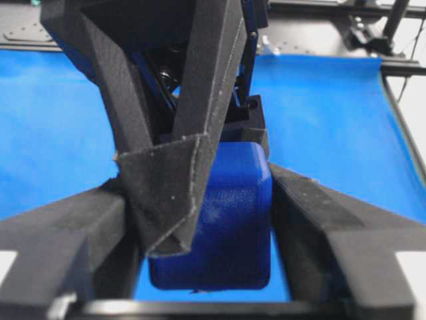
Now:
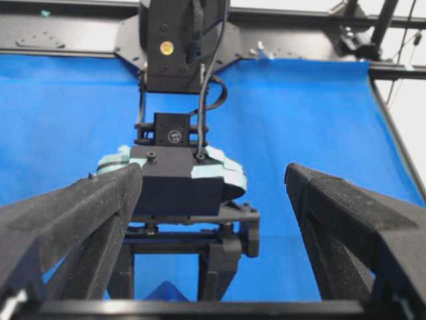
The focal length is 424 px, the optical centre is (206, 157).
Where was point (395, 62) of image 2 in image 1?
[408, 57]
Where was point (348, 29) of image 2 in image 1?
[358, 19]
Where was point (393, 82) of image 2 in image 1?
[405, 78]
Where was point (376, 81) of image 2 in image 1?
[387, 78]
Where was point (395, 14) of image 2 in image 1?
[411, 3]
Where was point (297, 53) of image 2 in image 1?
[303, 47]
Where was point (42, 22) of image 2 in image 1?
[32, 12]
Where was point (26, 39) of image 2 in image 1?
[15, 31]
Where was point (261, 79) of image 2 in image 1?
[266, 76]
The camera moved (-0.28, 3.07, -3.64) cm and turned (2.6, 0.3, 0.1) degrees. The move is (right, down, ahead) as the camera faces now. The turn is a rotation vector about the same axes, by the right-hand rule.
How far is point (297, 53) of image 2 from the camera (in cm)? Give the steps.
In image 1: (303, 47)
Lens distortion: small
Corrected for the turn = (303, 47) rotated by (-2.6, -0.3, -0.1) degrees = (299, 67)
Shift in y = 67 - 53 = 14 px
Pixels from centre = 67 - 157 = -90 px
Depth = (focal length * move down - pixels from centre * move ahead) / shift = (424 * 3.07 - (-90) * (-3.64)) / 14 = (1301.68 - 327.6) / 14 = 974.08 / 14 = 69.6 cm
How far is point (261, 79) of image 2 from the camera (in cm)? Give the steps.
In image 1: (266, 76)
Lens distortion: small
Corrected for the turn = (266, 76) rotated by (-2.6, -0.3, -0.1) degrees = (263, 96)
Shift in y = 96 - 79 = 17 px
Pixels from centre = 96 - 157 = -61 px
Depth = (focal length * move down - pixels from centre * move ahead) / shift = (424 * 3.07 - (-61) * (-3.64)) / 17 = (1301.68 - 222.04) / 17 = 1079.64 / 17 = 63.5 cm
